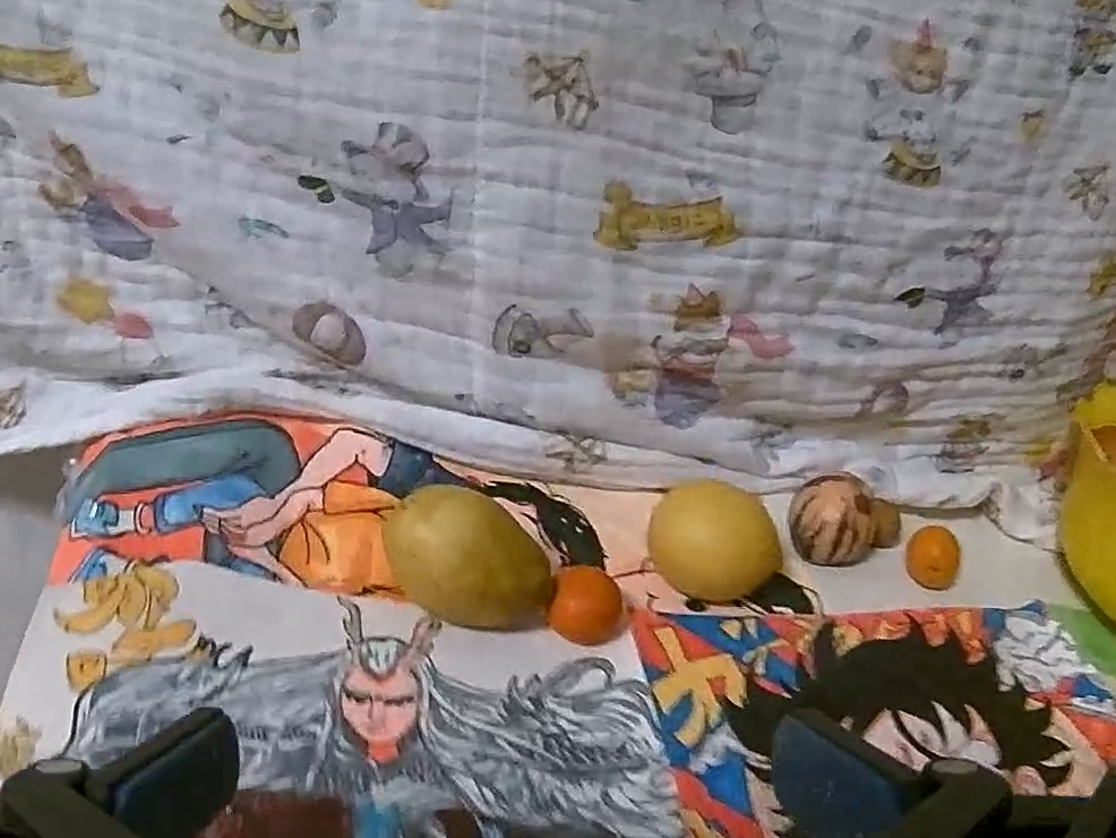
- When the wrist drifts left in the image from above the green-yellow mango, is it going toward or away from the round yellow fruit at pixel (713,541)?
= away from
- Suppose the frame gets spun around a half turn. Would the round yellow fruit at pixel (713,541) then be to the left or right of the green-yellow mango?
= left
